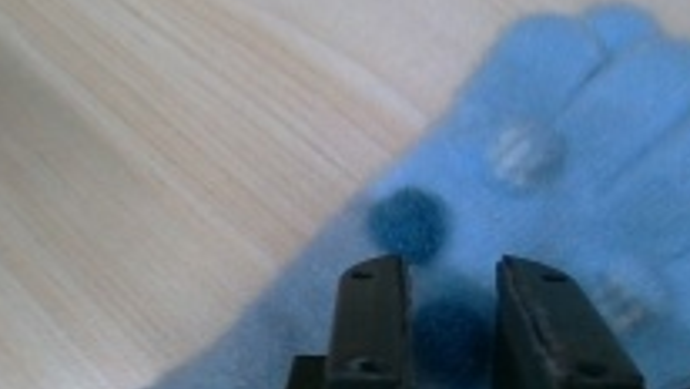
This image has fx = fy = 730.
(1) Please report the distance between the lens and the spot at pixel <497, 139>. Measure in cm.
Solution: 12.5
(2) I need to know: is the spot at pixel <316, 330> over 20cm from the camera?
Solution: Nope
(3) Say the depth of the spot at pixel <601, 306>. Measure in cm.
Solution: 10.1
(4) Would you say the spot at pixel <28, 159> is behind the spot at pixel <631, 206>, depth-wise, from the camera's view?
Solution: Yep
(5) From where this photo was taken, how far away is the spot at pixel <447, 155>? Measure in cm.
Solution: 12.7
(6) What's the z-distance of the spot at pixel <202, 202> from the camera? Measure in cm.
Solution: 15.6
(7) Distance, the spot at pixel <316, 330> to the spot at pixel <447, 155>? Measure in cm.
Solution: 3.9
